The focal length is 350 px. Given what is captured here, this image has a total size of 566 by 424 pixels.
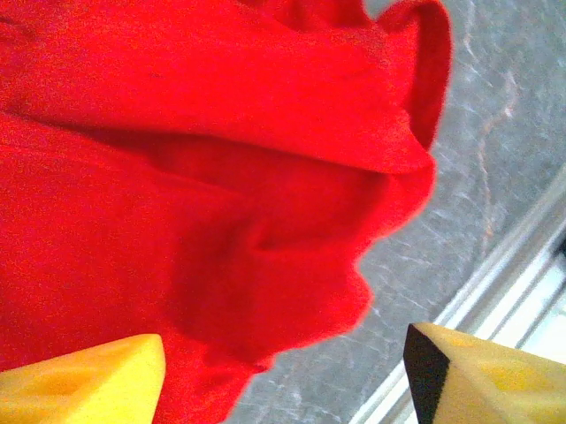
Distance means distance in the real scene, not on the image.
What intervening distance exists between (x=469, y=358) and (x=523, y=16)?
1.038 feet

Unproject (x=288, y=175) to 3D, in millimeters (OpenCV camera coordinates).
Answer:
(4, -16, 145)

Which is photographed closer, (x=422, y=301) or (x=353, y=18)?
(x=353, y=18)

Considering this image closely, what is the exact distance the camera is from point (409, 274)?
250 mm

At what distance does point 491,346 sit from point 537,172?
28.0 centimetres

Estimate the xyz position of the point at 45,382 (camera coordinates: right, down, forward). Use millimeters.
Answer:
(-43, 31, 64)

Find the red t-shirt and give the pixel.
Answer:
[178, 195]

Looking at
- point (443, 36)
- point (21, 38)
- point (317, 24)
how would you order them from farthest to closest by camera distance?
point (443, 36) → point (317, 24) → point (21, 38)

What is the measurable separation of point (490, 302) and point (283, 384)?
178 millimetres

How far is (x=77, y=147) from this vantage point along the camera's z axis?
0.357 feet

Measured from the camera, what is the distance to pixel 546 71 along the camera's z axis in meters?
0.284

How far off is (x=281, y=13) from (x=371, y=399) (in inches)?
10.11

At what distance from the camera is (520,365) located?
66mm

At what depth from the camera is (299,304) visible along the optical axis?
0.130 m

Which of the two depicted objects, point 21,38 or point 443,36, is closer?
point 21,38

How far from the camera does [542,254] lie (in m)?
0.294

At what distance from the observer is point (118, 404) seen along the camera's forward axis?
67 millimetres

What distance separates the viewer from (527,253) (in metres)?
0.287
